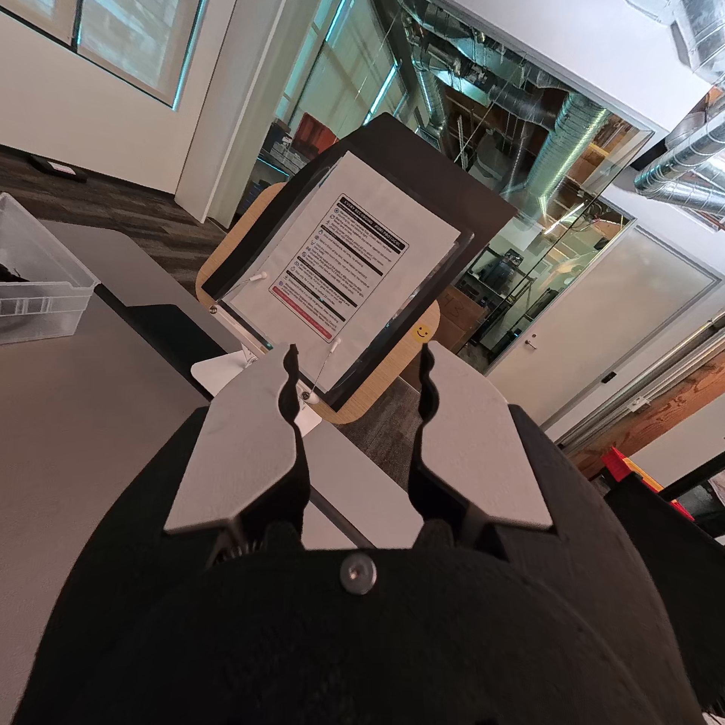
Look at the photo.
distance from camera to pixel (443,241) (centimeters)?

roughly 41.0cm

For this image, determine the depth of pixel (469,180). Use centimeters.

roughly 48.8cm

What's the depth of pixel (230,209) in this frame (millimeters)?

roughly 3319mm

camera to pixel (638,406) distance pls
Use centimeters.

roughly 228.5cm

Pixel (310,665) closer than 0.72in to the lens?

no

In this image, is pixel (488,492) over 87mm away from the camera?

no

